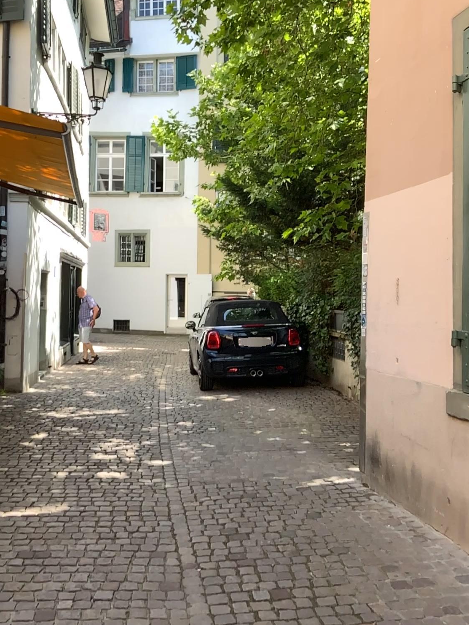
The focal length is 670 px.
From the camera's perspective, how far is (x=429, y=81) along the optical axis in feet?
13.8

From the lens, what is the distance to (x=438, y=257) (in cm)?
411

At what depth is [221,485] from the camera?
5.01m

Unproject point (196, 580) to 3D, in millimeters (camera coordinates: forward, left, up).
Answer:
(3443, 190, -1351)

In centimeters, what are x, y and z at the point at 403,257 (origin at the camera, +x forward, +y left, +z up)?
(460, -117, 38)

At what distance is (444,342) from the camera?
405 centimetres

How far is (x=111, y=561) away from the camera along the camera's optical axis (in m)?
3.64

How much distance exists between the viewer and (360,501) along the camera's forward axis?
4.66 metres

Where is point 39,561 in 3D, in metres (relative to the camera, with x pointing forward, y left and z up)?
(3.60, 1.02, -1.31)

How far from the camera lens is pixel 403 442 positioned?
15.0ft

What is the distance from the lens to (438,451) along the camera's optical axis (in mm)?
4117

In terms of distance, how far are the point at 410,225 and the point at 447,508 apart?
1809mm

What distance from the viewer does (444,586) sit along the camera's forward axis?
3.32m

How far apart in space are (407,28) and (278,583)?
3622 millimetres

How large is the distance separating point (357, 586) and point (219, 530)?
105 cm
